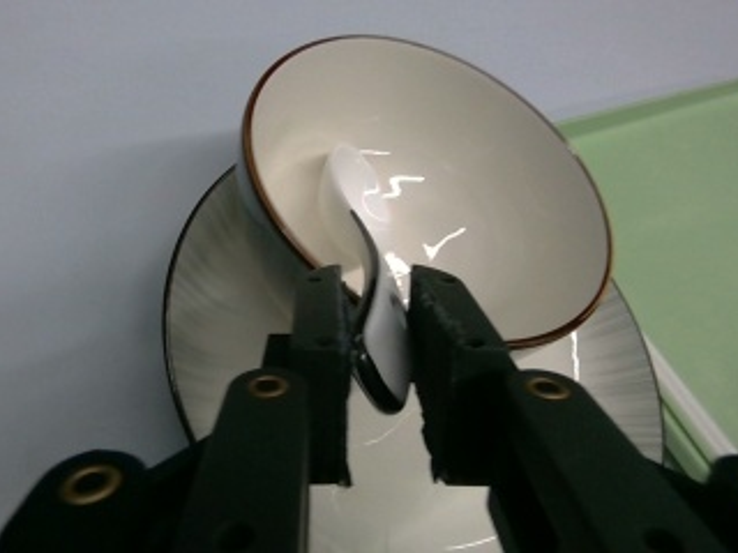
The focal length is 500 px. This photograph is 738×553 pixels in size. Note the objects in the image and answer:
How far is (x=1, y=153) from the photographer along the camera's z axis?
0.176 meters

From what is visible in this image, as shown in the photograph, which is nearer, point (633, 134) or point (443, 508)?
point (443, 508)

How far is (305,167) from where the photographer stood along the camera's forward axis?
0.561ft

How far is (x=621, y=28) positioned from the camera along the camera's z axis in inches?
17.35

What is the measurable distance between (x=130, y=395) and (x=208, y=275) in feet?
0.147

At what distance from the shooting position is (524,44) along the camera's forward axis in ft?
1.194

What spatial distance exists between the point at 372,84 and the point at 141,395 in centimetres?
13.0

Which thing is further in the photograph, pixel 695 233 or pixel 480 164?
pixel 695 233

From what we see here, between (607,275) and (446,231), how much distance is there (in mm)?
63

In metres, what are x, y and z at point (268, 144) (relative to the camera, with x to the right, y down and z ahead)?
(-0.031, -0.041, 0.152)

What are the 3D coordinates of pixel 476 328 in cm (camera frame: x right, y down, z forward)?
(1.7, 0.8, 8.3)

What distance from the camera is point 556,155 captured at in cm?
17.8

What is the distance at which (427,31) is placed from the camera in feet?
1.070

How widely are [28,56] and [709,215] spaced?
1.265 feet

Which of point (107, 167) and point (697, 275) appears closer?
point (107, 167)

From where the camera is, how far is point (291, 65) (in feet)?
0.483

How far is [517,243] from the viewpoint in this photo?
18.2 cm

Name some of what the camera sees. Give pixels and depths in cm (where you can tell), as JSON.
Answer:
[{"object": "plate", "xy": [213, 300], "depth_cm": 16.1}, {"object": "bowl", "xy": [487, 197], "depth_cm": 19.2}, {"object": "spoon", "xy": [374, 286]}]
